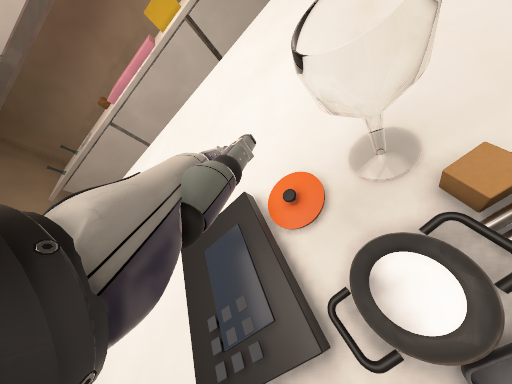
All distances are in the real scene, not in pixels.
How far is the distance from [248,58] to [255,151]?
526mm

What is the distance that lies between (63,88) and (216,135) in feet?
9.367

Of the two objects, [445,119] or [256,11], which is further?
[256,11]

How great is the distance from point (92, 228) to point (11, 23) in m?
2.809

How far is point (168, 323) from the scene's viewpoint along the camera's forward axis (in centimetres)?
46.8

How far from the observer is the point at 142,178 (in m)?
0.077

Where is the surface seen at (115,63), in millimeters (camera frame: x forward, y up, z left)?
(2271, 1551, 1696)

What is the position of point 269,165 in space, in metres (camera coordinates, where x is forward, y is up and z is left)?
(0.472, 0.067, -0.034)

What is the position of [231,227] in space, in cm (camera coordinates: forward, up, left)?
(41.8, -7.9, 5.4)

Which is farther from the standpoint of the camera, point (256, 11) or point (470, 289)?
point (256, 11)

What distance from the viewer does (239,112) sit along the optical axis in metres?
0.664

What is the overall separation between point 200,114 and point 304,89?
1.768ft

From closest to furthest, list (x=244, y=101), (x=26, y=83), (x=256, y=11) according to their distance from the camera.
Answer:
(x=244, y=101)
(x=256, y=11)
(x=26, y=83)

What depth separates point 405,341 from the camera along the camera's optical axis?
0.199 metres

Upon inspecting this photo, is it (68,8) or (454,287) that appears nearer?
(454,287)

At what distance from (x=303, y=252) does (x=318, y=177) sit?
148mm

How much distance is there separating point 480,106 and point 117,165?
8.889 feet

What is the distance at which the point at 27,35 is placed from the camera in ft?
5.587

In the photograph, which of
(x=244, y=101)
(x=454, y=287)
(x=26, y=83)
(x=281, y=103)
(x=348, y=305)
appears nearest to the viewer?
(x=454, y=287)

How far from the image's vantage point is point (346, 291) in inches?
9.38

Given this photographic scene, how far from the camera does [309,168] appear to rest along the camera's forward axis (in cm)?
39.8

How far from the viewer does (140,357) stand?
1.576 feet

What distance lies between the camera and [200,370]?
1.074ft
